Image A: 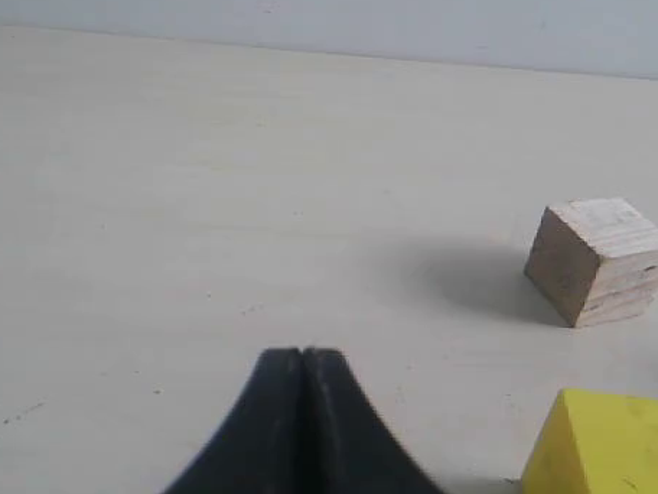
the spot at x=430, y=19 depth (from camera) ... 64.4 centimeters
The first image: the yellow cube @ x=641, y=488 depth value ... 24.9 centimeters
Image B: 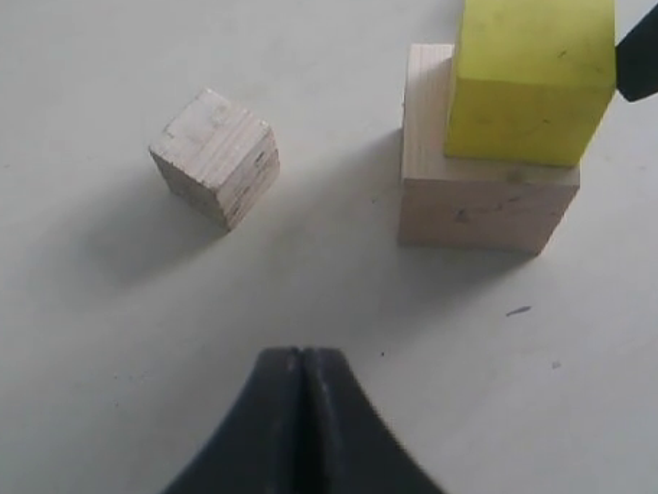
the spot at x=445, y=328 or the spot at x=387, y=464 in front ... the spot at x=387, y=464
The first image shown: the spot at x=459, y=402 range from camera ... 34.7 centimeters
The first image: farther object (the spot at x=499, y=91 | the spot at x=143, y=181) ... the spot at x=499, y=91
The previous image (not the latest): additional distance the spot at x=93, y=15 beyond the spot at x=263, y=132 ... 10.7 centimeters
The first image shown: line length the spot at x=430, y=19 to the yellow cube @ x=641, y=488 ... 48.9 centimeters
